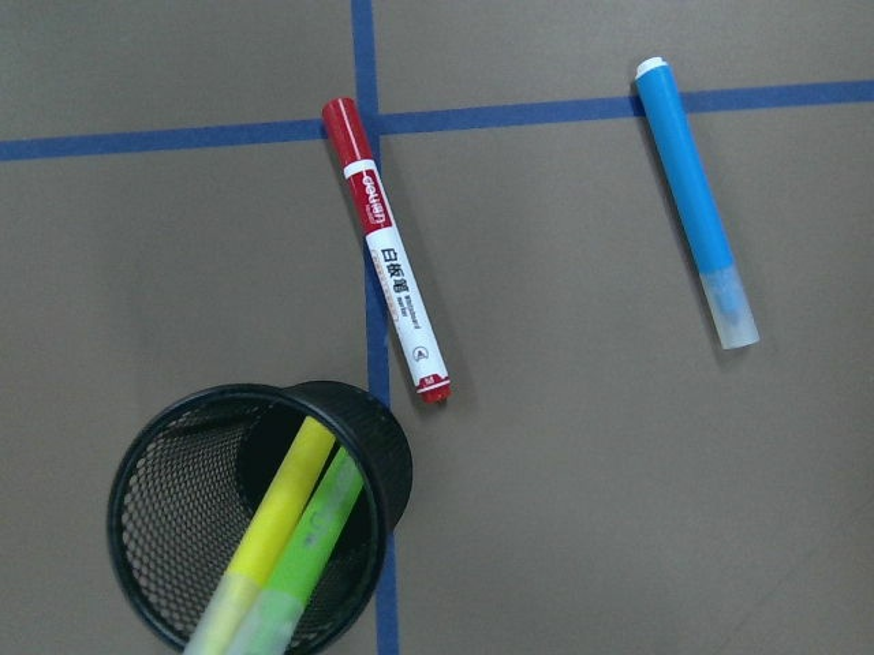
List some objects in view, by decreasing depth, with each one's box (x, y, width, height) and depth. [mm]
red whiteboard marker: [322, 98, 129, 305], 276 mm
blue marker: [636, 57, 123, 292], 271 mm
black mesh pen holder: [108, 381, 304, 274], 229 mm
yellow marker: [184, 418, 151, 237], 210 mm
green marker: [228, 449, 135, 206], 190 mm

